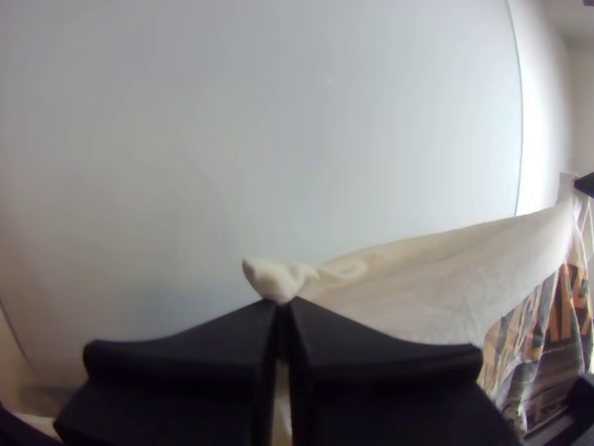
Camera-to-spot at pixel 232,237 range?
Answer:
0.571 m
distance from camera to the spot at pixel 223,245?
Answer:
0.571 m
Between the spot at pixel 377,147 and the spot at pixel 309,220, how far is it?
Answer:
0.227 m
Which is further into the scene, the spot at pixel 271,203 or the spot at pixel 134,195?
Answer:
the spot at pixel 271,203
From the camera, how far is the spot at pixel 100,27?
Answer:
0.330 m
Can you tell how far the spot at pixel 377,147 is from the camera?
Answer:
0.610 m
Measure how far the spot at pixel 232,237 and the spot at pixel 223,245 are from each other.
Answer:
0.025 m
